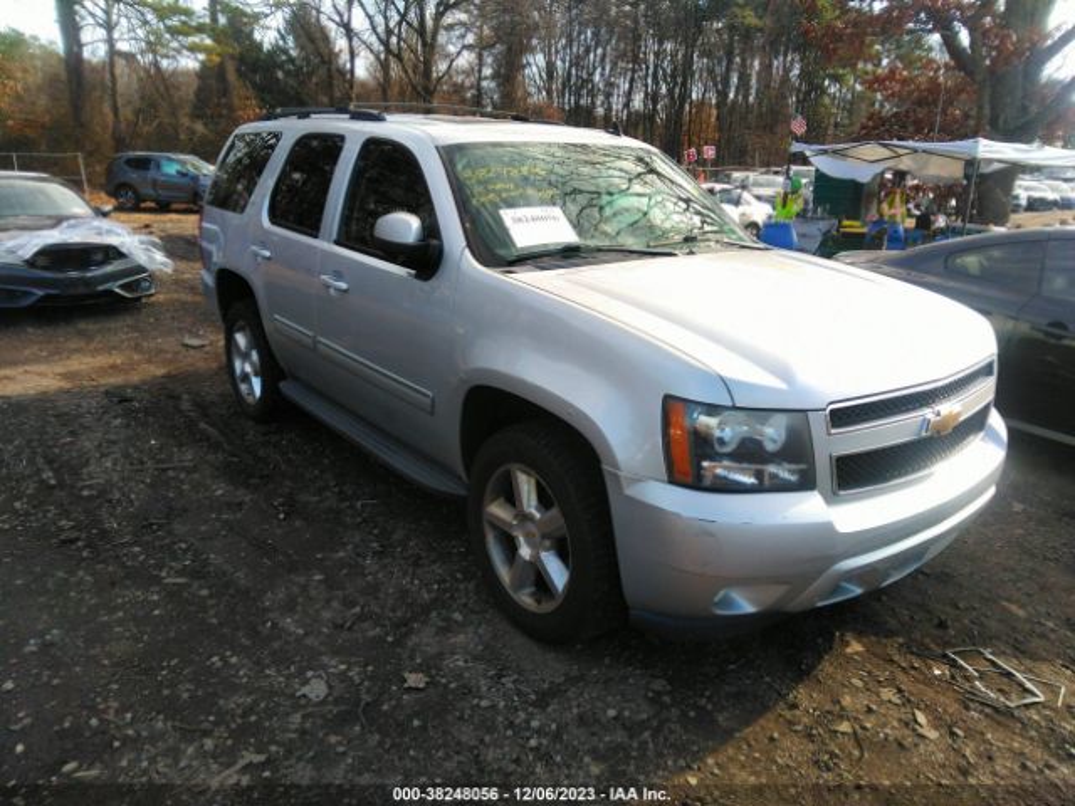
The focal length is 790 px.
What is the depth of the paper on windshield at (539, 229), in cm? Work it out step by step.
Endpoints: (499, 212), (579, 241)
True span: about 35.4 cm
Span in pixels = sqrt((579 - 499)^2 + (241 - 212)^2) = 85 px
Distance from the camera = focal length * true span / span in pixels = 790 * 35.4 / 85 = 329.0 cm
